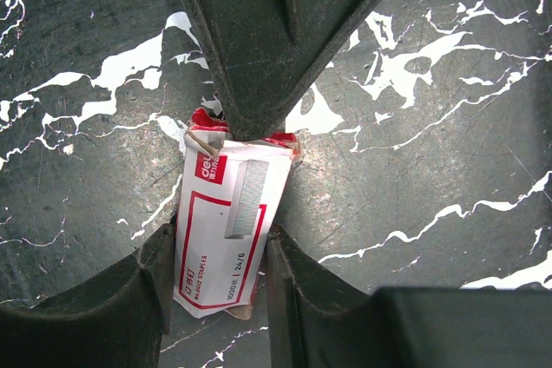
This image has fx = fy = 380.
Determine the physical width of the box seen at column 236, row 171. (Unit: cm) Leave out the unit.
3.2
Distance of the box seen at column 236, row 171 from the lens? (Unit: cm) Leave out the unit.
11.9
